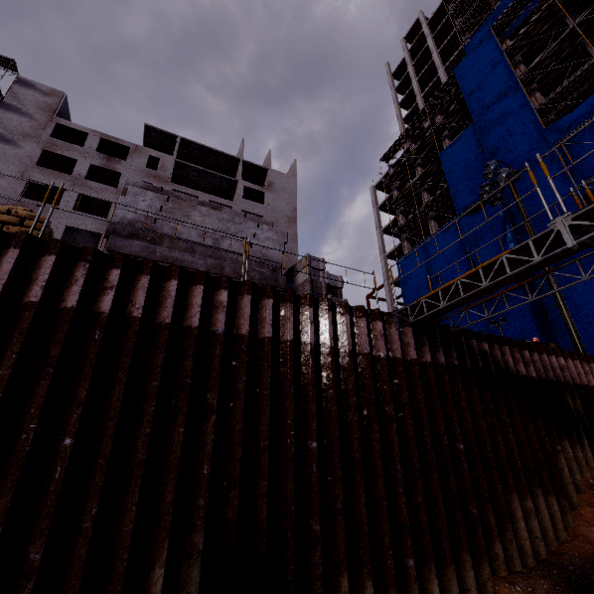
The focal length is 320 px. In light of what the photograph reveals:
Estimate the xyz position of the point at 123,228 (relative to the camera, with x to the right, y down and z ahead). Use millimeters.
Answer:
(-3788, -1482, 6941)

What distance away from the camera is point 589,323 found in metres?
18.6

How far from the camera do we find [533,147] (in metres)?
23.7

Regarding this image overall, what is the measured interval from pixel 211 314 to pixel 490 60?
1443 inches

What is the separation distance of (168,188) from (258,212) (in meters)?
10.6

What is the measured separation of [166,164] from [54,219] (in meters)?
13.4

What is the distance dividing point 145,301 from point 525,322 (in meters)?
24.5

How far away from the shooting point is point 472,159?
28639 mm

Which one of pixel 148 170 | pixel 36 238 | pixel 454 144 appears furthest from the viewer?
pixel 148 170

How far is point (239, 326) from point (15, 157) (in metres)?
36.7

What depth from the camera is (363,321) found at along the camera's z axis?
7.89 meters

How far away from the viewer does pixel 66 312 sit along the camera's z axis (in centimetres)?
517

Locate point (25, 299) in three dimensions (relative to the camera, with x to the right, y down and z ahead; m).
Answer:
(-4.36, 0.04, 5.07)

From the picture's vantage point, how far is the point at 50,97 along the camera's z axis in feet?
111

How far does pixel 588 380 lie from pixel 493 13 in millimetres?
42419

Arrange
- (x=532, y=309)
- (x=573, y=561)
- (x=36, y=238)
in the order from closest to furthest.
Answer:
1. (x=36, y=238)
2. (x=573, y=561)
3. (x=532, y=309)

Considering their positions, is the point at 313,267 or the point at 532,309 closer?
the point at 313,267

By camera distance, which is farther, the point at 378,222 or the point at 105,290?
the point at 378,222

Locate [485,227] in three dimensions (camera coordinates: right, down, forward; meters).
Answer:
(15.15, -5.54, 25.77)

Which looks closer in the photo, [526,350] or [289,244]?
[526,350]

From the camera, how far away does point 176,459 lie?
4978 millimetres

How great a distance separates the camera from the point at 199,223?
7.81 metres

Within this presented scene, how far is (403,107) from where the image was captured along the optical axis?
172 ft
